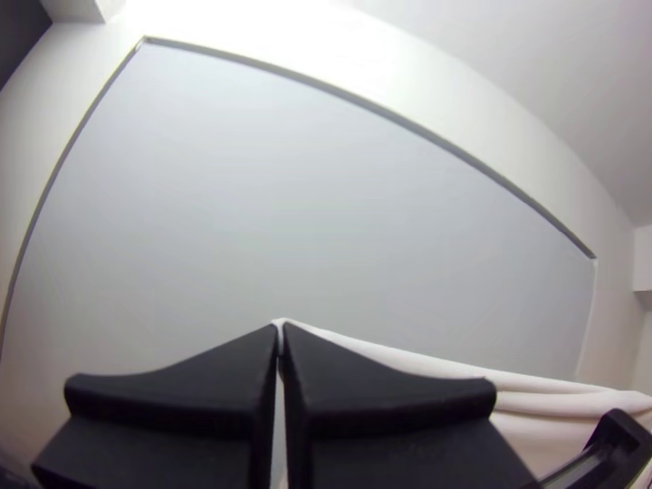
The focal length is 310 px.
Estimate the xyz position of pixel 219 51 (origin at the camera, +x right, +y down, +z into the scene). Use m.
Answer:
(-0.227, -0.450, 0.589)

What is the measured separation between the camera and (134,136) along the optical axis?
1.698 feet

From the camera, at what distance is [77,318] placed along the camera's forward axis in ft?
1.44

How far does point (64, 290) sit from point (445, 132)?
0.90m

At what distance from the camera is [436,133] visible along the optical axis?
0.68m

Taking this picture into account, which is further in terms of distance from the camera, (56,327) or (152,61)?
(152,61)

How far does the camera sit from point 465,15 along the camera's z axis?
0.65 meters

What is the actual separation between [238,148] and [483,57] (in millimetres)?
787

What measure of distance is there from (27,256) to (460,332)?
0.93m

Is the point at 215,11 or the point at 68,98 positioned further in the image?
the point at 215,11

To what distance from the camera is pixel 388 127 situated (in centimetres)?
64.7

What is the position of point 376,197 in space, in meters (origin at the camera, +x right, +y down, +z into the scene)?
(0.100, -0.091, 0.608)

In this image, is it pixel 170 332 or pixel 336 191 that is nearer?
pixel 170 332

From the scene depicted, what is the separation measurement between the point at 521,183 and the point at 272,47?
732mm

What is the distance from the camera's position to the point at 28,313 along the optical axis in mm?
409

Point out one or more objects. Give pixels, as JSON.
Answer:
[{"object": "shirt", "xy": [544, 385]}]

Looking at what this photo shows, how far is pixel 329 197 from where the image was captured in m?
0.58

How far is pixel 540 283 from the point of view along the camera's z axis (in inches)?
27.30
